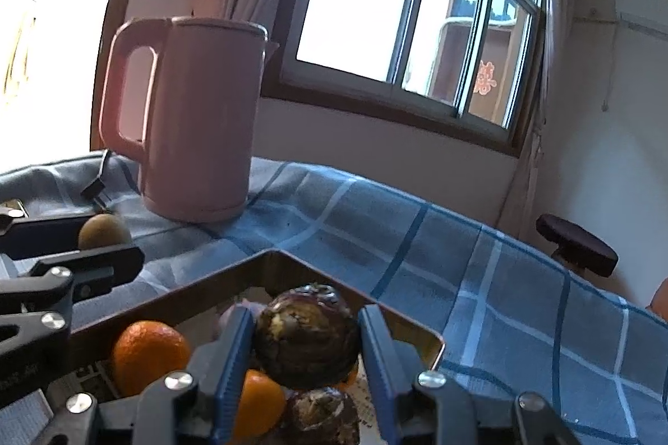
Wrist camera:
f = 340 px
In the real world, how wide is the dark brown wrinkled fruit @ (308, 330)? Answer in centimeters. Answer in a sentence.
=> To grasp the dark brown wrinkled fruit @ (308, 330), the gripper must open about 3.6 centimeters.
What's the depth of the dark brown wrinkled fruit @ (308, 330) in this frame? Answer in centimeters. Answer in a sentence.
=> The camera is separated from the dark brown wrinkled fruit @ (308, 330) by 10.7 centimeters.
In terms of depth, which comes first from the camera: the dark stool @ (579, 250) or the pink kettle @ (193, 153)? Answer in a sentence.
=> Of the two, the dark stool @ (579, 250) and the pink kettle @ (193, 153), the one nearest the camera is the pink kettle.
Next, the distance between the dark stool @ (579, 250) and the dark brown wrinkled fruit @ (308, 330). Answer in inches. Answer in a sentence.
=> In the real scene, the dark stool @ (579, 250) and the dark brown wrinkled fruit @ (308, 330) are separated by 81.9 inches, point to point.
